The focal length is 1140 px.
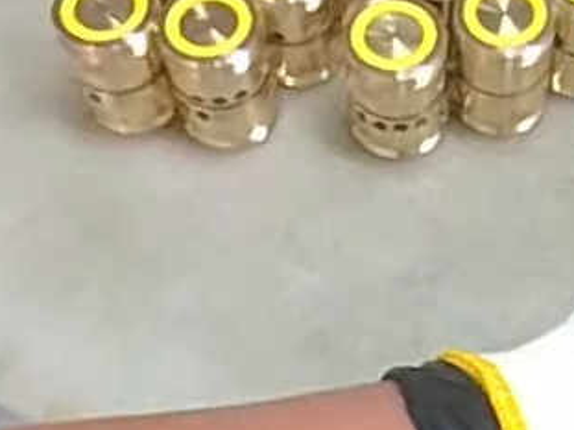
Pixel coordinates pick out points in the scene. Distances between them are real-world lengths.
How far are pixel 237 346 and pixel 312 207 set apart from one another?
64 millimetres

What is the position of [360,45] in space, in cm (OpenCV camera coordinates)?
(2.7, -6.3, 42.1)

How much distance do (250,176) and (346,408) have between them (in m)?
0.184

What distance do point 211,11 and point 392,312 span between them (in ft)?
0.432

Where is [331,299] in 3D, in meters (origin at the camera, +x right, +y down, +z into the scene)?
(0.017, 0.032, 0.442)

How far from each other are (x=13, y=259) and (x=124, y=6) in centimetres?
10.8

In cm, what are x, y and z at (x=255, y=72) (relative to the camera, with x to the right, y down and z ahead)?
(-1.2, -5.5, 44.4)

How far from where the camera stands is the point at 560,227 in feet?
1.437

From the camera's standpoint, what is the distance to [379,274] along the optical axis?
44.5 cm

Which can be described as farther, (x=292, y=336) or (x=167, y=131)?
(x=167, y=131)

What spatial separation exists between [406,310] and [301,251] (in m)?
0.049

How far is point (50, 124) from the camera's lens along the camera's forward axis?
0.492 meters

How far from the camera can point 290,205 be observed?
465 millimetres

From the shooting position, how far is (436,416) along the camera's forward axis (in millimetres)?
293

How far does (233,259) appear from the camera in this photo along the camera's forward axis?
454 mm

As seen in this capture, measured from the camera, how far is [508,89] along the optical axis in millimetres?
436

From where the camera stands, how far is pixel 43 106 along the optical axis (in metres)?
0.495

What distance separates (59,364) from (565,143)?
21.3 centimetres

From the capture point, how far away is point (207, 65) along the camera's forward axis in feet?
1.428

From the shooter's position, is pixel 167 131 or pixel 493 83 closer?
pixel 493 83
